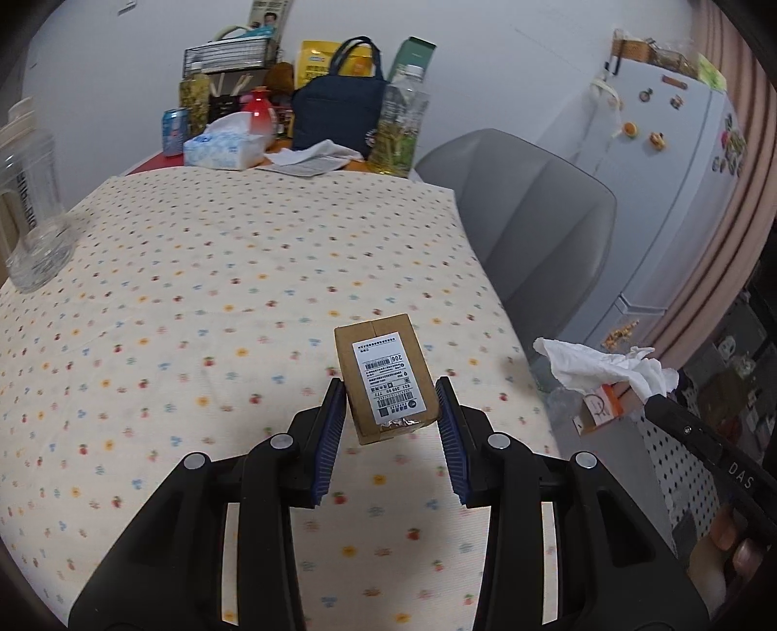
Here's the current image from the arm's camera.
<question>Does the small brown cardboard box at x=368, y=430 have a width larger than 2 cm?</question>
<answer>Yes.</answer>
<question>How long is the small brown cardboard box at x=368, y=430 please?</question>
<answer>Around 4.6 cm.</answer>
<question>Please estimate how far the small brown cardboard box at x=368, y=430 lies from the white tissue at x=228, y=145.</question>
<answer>Around 50.8 cm.</answer>
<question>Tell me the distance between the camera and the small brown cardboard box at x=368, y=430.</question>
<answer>Around 10.1 cm.</answer>
